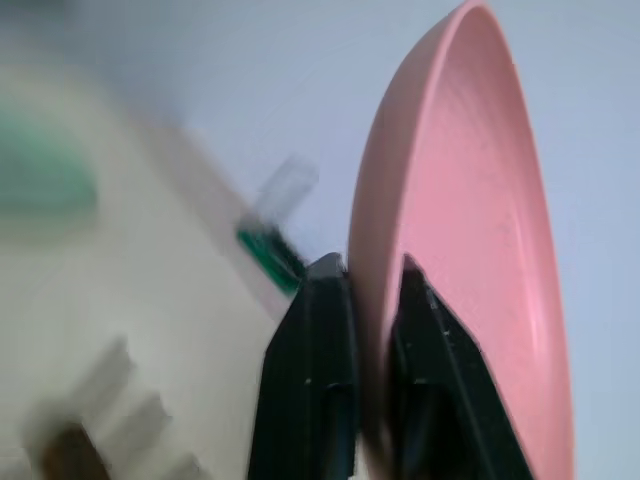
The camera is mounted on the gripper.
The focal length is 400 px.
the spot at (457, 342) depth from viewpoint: 64 millimetres.
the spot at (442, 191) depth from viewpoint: 145 millimetres.
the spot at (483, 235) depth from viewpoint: 179 millimetres.
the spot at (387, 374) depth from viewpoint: 65 millimetres.
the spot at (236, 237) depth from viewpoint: 681 millimetres.
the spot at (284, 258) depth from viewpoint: 707 millimetres.
